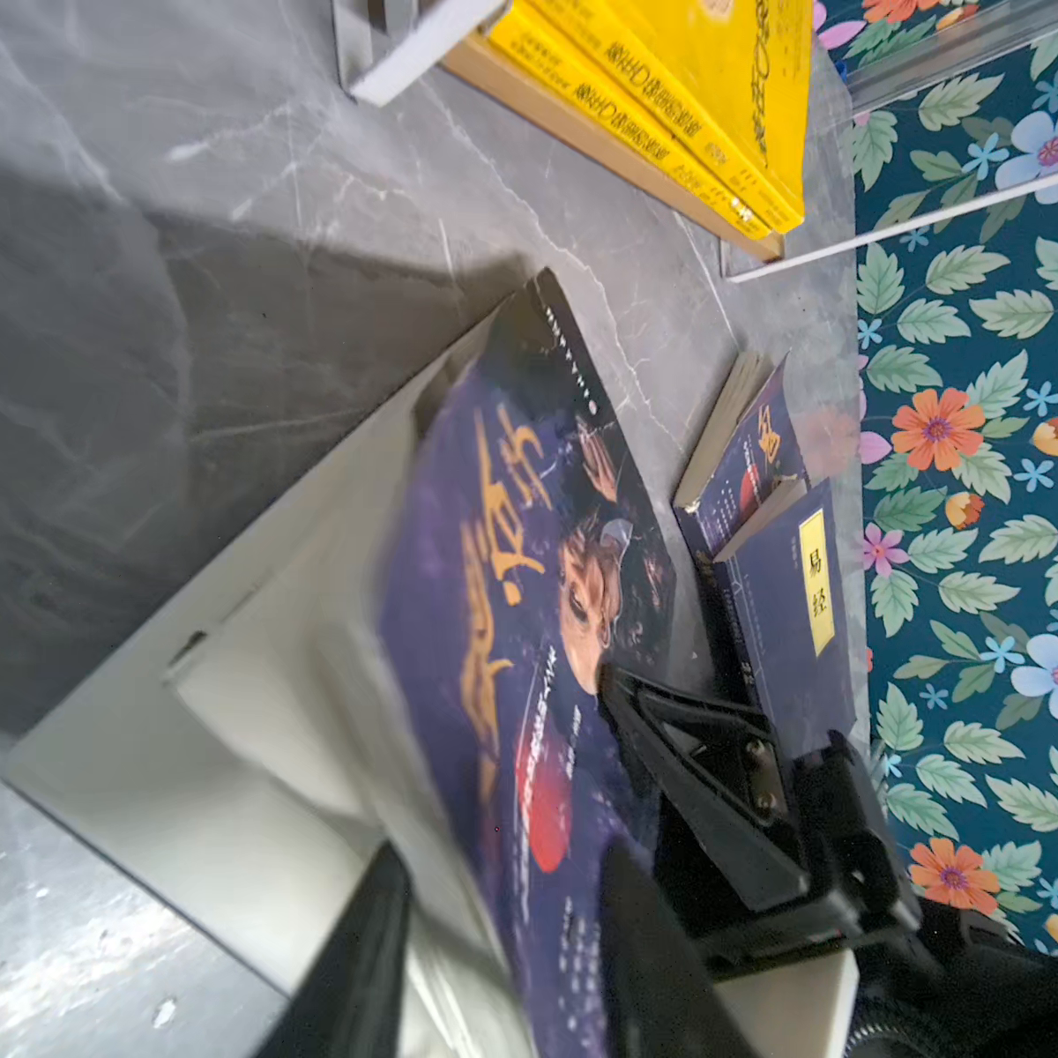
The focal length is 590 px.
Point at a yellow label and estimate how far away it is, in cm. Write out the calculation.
Position in the image: (811, 534)
Edge pixels: (810, 516), (825, 645)
Size in pixels = sqrt((825 - 810)^2 + (645 - 516)^2) = 130 px
Real size: about 9.0 cm
Depth = focal length * real size / size in pixels = 590 * 9.0 / 130 = 40.8 cm
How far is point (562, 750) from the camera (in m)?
0.168
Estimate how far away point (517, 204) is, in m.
0.234
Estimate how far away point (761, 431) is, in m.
0.387
